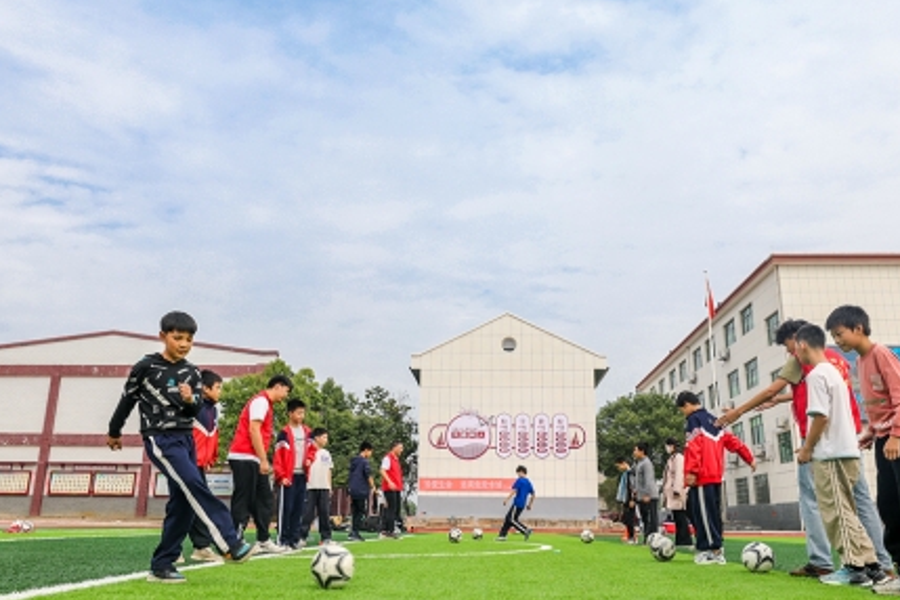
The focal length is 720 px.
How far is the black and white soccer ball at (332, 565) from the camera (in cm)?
463.3
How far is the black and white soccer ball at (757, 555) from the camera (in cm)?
659.0
